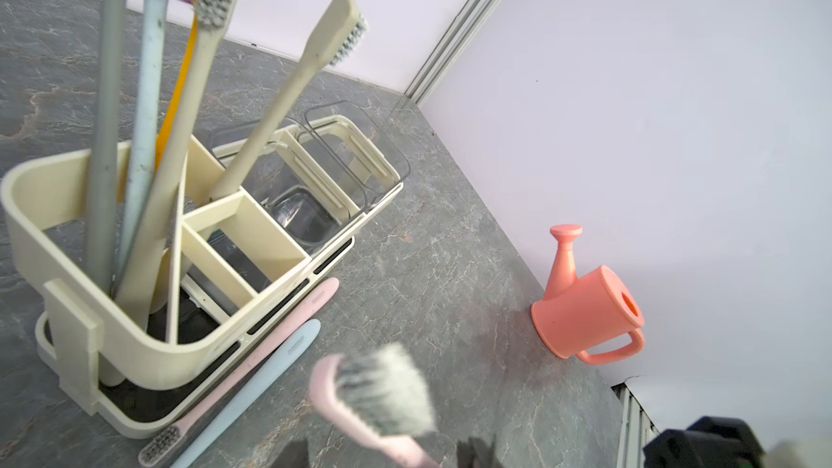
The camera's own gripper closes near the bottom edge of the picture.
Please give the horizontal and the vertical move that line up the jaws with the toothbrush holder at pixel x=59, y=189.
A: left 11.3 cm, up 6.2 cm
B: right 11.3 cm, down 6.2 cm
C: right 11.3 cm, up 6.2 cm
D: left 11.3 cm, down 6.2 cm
A
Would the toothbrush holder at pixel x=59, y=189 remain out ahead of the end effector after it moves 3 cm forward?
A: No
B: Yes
B
